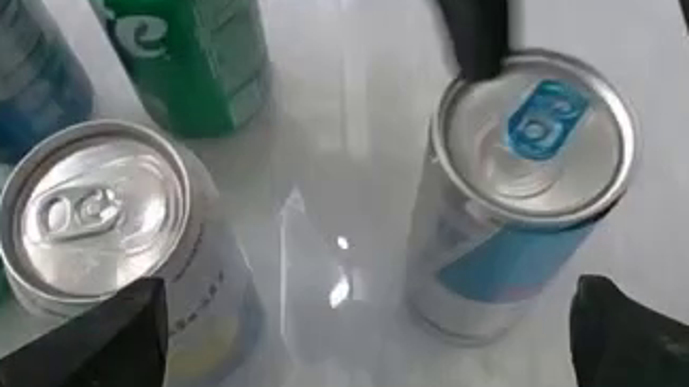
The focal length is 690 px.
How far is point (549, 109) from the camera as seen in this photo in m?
0.182

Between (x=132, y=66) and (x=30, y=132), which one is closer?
(x=132, y=66)

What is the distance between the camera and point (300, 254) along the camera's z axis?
1.028ft

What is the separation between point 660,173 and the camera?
1.077 ft

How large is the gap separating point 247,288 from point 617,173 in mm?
136

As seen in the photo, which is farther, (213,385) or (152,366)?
(213,385)

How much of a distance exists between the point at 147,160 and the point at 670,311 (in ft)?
0.756

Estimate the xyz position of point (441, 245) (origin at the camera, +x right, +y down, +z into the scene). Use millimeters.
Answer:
(29, 16, 213)

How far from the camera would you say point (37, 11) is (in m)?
0.274

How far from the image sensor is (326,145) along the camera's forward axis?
336 mm

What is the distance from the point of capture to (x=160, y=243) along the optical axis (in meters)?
0.185

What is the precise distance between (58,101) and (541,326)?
0.234 meters

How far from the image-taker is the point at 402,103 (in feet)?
1.134

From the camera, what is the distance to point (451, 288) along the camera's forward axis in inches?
9.24

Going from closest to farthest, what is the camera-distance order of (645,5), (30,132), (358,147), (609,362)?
(609,362), (30,132), (358,147), (645,5)

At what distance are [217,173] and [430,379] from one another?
137mm

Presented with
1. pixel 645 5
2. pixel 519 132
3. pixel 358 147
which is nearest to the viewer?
pixel 519 132

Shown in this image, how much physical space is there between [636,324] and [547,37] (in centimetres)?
29.6

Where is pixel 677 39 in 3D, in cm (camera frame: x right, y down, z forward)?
(16.9, -7.9, 35.9)

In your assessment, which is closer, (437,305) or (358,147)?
(437,305)

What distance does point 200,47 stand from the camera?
10.37 inches

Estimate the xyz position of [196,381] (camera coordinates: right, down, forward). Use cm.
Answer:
(-5.7, 7.2, 26.0)

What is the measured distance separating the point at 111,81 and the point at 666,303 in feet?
0.934
